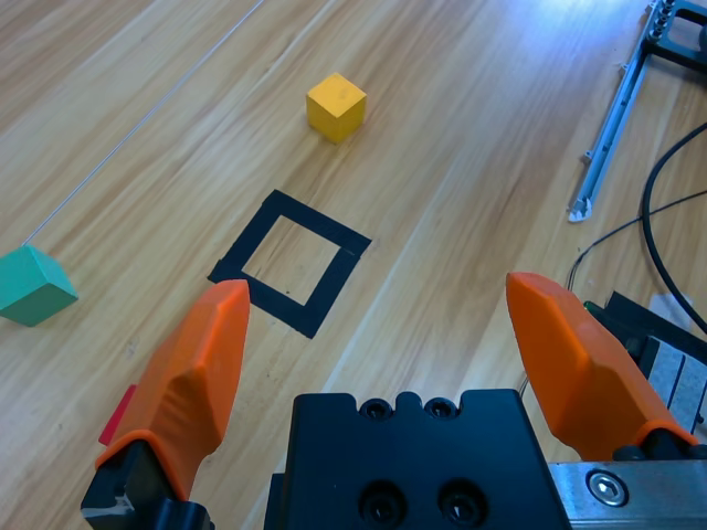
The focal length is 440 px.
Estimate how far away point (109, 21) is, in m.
0.474
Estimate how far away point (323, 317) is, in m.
0.355
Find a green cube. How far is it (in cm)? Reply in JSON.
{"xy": [35, 287], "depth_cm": 31.4}
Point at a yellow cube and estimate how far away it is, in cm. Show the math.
Location: (335, 102)
Edge pixels: (311, 88), (358, 125)
Size in pixels = sqrt((358 - 311)^2 + (125 - 88)^2) = 60 px
Real size: about 5.5 cm
Distance = focal length * real size / size in pixels = 440 * 5.5 / 60 = 40.3 cm
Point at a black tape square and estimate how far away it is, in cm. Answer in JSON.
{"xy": [305, 319], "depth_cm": 35.3}
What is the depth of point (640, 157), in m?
0.430
